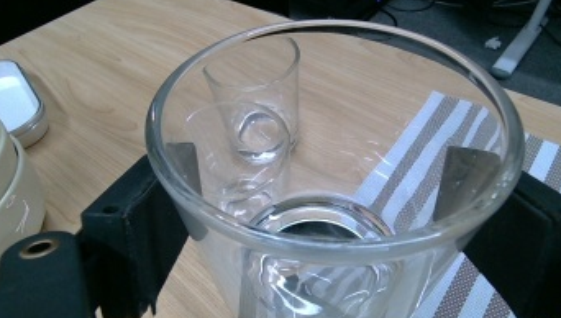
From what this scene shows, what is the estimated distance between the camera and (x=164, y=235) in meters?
0.08

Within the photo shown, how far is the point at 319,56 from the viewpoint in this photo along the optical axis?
9.2cm

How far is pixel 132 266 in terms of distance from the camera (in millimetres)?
64

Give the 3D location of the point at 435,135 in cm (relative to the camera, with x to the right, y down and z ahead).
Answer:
(4.0, -0.6, 9.0)

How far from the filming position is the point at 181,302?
229mm

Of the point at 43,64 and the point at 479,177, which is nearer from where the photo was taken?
the point at 479,177

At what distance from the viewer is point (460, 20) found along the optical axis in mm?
1555

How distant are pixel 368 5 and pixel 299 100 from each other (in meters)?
1.67

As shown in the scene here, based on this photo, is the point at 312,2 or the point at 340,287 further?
the point at 312,2

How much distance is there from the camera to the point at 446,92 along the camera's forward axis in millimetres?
85

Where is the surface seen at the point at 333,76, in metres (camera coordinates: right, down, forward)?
(0.014, -0.022, 0.095)

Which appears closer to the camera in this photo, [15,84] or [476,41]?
[15,84]

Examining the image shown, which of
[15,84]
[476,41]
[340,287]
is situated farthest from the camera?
[476,41]

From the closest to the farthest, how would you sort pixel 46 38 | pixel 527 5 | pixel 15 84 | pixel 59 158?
1. pixel 59 158
2. pixel 15 84
3. pixel 46 38
4. pixel 527 5

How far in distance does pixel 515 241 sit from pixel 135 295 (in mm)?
76

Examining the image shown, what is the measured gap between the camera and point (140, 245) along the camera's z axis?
0.07 meters

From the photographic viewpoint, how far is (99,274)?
63mm

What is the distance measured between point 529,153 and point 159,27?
0.44 metres

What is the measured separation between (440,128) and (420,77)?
1.4 cm

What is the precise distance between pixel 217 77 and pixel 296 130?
2.8 cm

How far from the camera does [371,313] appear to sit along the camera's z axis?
0.07m

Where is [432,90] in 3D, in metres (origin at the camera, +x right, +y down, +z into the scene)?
(0.038, -0.017, 0.088)
